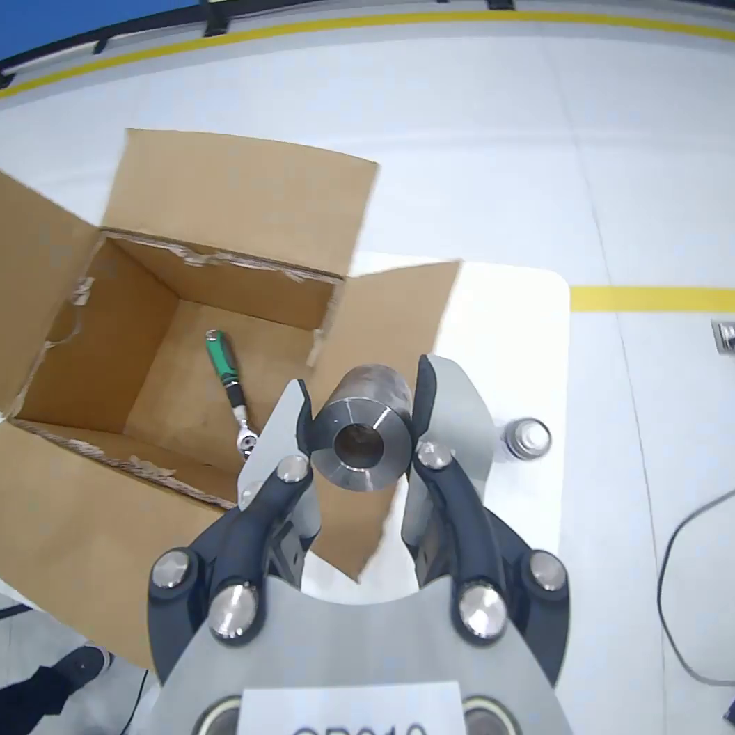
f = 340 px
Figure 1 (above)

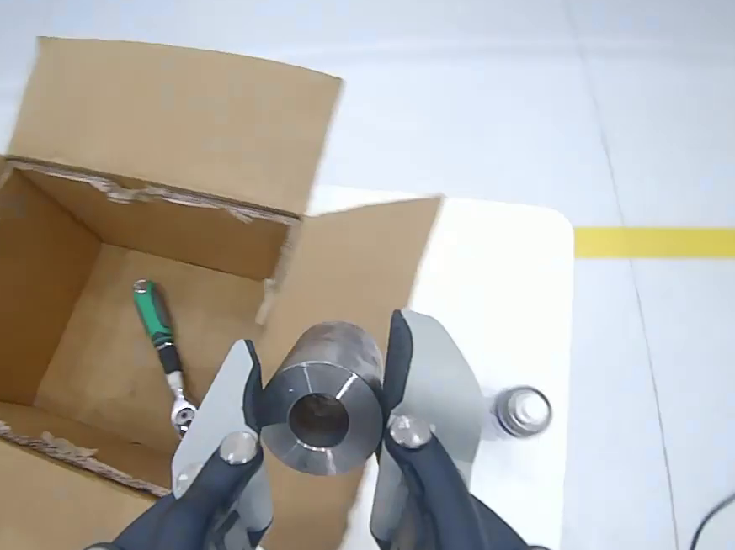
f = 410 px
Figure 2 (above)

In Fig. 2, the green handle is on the left.
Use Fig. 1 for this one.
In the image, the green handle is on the left.
